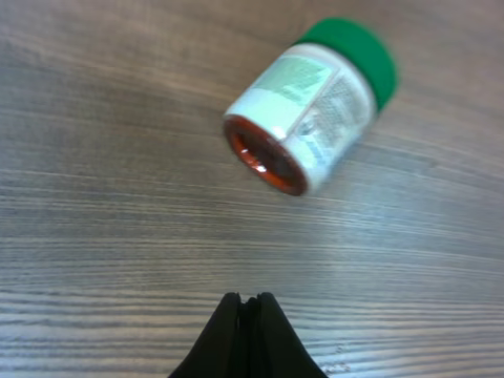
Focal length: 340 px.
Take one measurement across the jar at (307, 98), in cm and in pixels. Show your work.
True span ≈ 6.0 cm
Opposite edges: (272, 64), (353, 142)
Span in the image = √((353 - 272)² + (142 - 64)²) = 112 px
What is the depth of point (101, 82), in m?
0.188
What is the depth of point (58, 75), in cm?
18.0
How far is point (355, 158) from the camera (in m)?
0.258
